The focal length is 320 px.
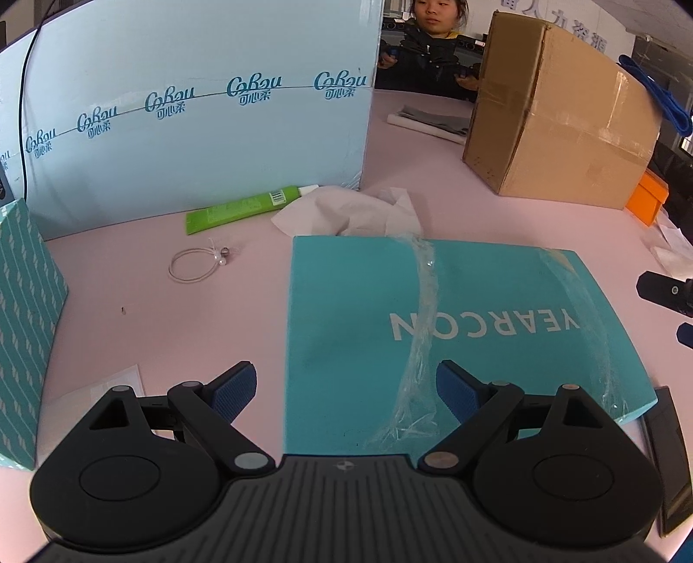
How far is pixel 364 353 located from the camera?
0.198 metres

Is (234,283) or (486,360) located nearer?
(486,360)

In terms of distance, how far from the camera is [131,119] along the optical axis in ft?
0.785

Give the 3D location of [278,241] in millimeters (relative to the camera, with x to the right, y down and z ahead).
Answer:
(-65, -49, 313)

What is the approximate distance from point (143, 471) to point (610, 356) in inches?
12.12

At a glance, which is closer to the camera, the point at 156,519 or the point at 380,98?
the point at 156,519

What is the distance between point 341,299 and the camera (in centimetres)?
22.6

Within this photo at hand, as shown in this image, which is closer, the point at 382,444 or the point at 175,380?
the point at 382,444

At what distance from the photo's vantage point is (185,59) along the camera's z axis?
21.7 cm

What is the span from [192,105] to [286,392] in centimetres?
27.5

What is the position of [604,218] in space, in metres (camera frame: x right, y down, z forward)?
(0.486, -0.136, 0.451)

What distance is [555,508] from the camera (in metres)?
0.040

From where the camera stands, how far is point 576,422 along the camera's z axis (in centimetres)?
7.4

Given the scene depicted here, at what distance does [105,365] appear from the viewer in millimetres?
201

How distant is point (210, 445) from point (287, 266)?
235 millimetres

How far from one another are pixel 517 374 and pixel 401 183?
305 mm

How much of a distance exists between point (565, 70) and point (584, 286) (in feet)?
0.951

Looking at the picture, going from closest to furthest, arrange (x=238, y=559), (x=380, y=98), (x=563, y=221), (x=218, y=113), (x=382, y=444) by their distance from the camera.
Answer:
1. (x=238, y=559)
2. (x=382, y=444)
3. (x=218, y=113)
4. (x=563, y=221)
5. (x=380, y=98)

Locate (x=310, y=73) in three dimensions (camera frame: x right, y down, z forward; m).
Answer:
(-0.033, -0.211, 0.262)

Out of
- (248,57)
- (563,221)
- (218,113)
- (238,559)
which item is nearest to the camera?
(238,559)

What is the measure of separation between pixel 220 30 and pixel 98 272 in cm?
26.7

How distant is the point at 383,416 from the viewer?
16.9 cm

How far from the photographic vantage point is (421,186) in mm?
419
